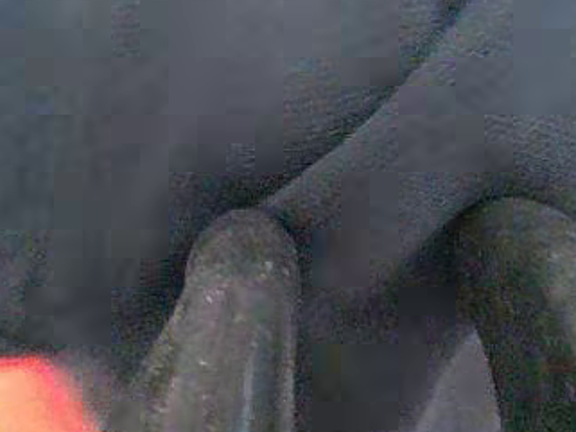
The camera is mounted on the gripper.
(1) Work out how far the spot at pixel [200, 210] is from the camera's viewpoint.
Options: 10.7 centimeters | 19.9 centimeters
Solution: 10.7 centimeters
(2) From the camera's viewpoint, is the spot at pixel [219, 158] closer in than the spot at pixel [185, 321]?
Options: Yes | No
Solution: No
(3) I'd like to know the distance between the spot at pixel [462, 104] and the spot at pixel [185, 321].
Options: 8.7 centimeters | 2.5 centimeters | 1.3 centimeters | 4.7 centimeters
Solution: 4.7 centimeters
(4) In three-dimensional space, how far apart are the spot at pixel [467, 237] and the spot at pixel [200, 210]?
Options: 3.9 centimeters | 8.0 centimeters
Solution: 3.9 centimeters
(5) Say whether the spot at pixel [45, 38] is located less than 26 centimeters from the camera that shot this.
Options: Yes | No
Solution: Yes
(6) Which of the spot at pixel [462, 104] and the spot at pixel [180, 319] is at the greater distance from the camera?
Options: the spot at pixel [462, 104] | the spot at pixel [180, 319]
Solution: the spot at pixel [462, 104]
(7) Estimate how far the spot at pixel [180, 319] lies from the spot at pixel [219, 158] in the physical scene.
Options: 3.9 centimeters | 7.1 centimeters
Solution: 3.9 centimeters
